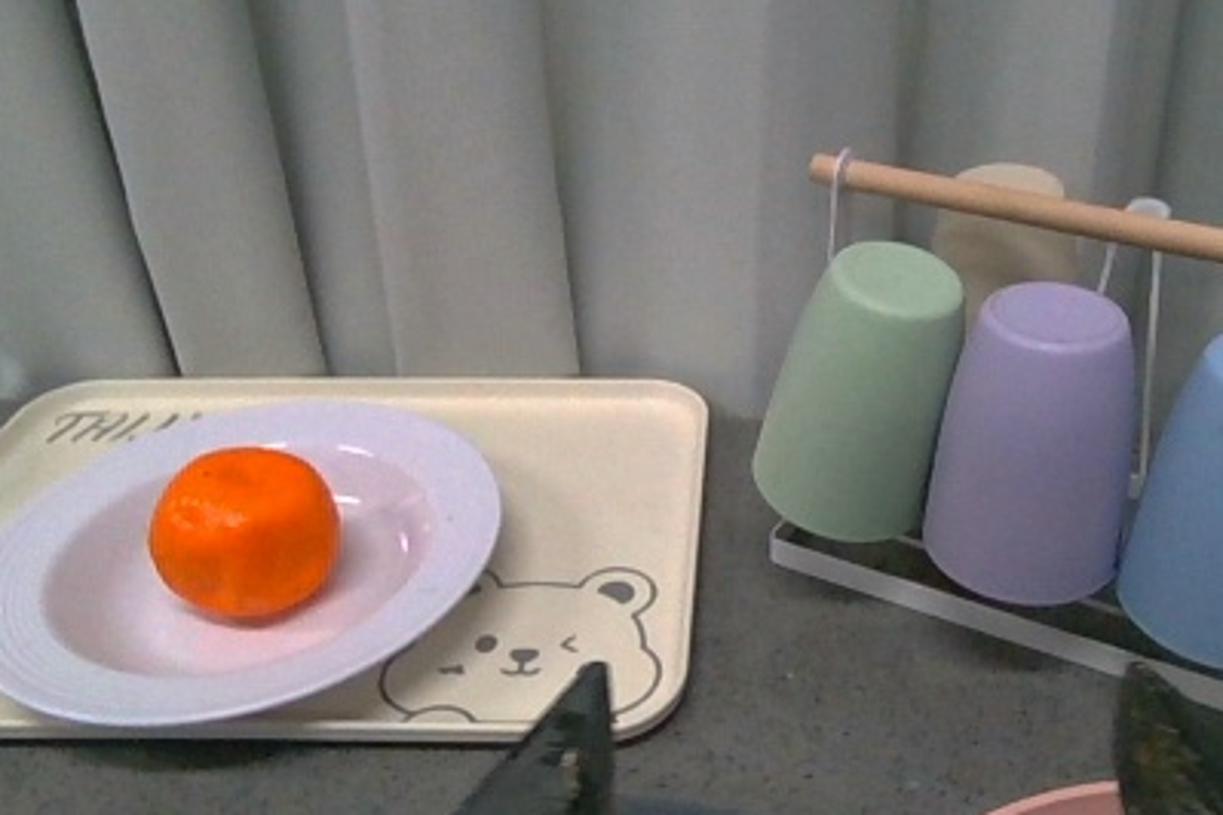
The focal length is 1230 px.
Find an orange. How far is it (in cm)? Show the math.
Position in the image: (243, 534)
Opposite edges: (148, 533), (338, 533)
Apparent size = 338 - 148 = 190 px
Physical size ~ 7.7 cm
Distance from the camera = focal length * physical size / apparent size = 1230 * 7.7 / 190 = 49.8 cm
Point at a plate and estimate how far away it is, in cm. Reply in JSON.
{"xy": [75, 626], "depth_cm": 51.4}
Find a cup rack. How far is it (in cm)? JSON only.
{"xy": [1089, 632], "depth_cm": 50.9}
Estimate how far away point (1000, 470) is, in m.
0.45
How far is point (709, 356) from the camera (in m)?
0.69
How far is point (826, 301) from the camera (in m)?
0.47
